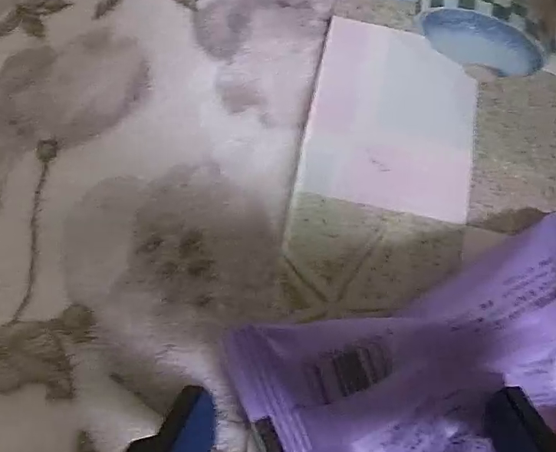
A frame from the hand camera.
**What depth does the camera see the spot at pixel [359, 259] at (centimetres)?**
approx. 12.4 centimetres

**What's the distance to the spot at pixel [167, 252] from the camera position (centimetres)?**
approx. 12.9 centimetres

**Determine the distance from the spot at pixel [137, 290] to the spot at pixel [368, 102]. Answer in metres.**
approx. 0.085 metres

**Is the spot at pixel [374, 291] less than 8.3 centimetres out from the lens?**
no

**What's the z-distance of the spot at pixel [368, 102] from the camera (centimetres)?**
approx. 13.5 centimetres

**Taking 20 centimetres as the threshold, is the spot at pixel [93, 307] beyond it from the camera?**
no

